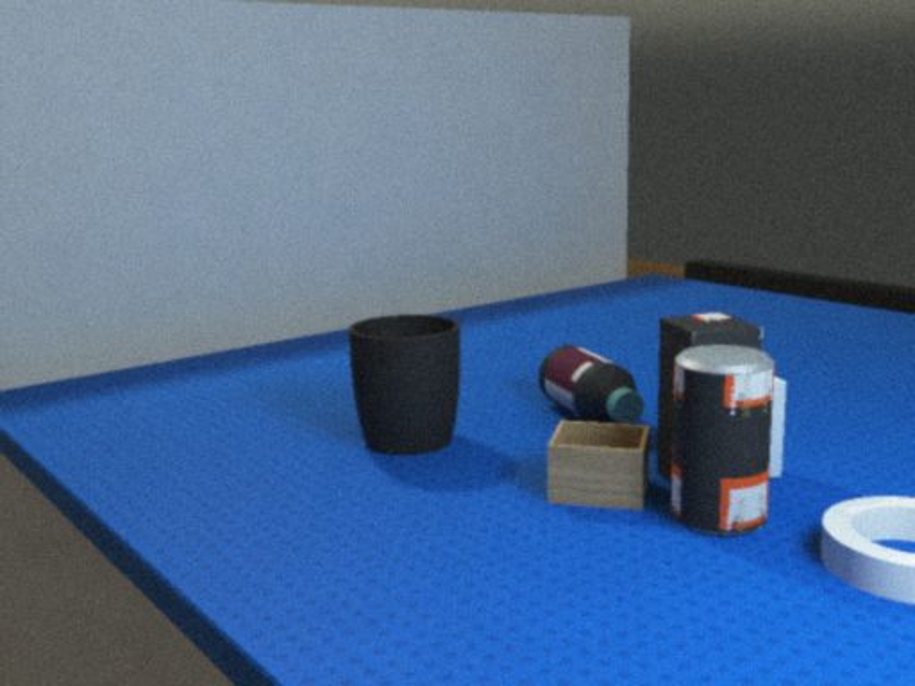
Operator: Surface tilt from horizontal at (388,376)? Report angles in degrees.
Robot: ~88°.
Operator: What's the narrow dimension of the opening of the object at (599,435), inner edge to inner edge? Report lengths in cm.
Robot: ~5.4cm.
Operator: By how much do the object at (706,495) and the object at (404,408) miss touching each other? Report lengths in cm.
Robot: ~21.7cm.
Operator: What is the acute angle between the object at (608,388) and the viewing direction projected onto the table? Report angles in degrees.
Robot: ~20°.
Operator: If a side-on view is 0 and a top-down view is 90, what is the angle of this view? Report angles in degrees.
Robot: ~14°.
